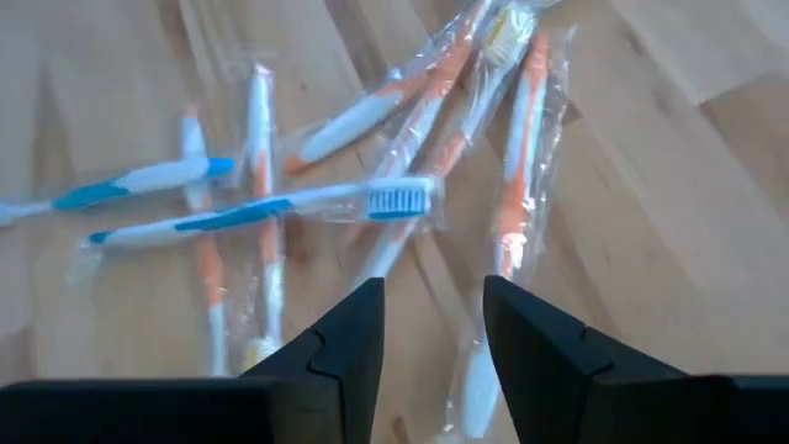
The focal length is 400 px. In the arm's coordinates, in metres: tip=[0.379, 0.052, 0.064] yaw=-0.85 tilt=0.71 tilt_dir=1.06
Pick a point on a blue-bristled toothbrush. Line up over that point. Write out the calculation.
Blue-bristled toothbrush: at (170, 174)
Where the gripper would land: (468, 310)
Offset right in the image ≈ -0.149 m
Offset up in the image ≈ 0.070 m
Image right, in the arm's axes = (cos(yaw), sin(yaw)) = (cos(-0.85), sin(-0.85)) = (0.660, -0.751)
Image up, in the arm's axes = (-sin(yaw), cos(yaw)) = (0.751, 0.660)
Move = offset right × image right + offset up × image up = -0.149 × (0.660, -0.751) + 0.070 × (0.751, 0.660) = (-0.046, 0.158) m
New position = tip + move = (0.379, 0.052) + (-0.046, 0.158) = (0.333, 0.210) m
Length of the move = √((-0.046)² + 0.158²) = 0.165 m
Already lined up (within 0.02 m)? 0.165 ≥ 0.02, so no
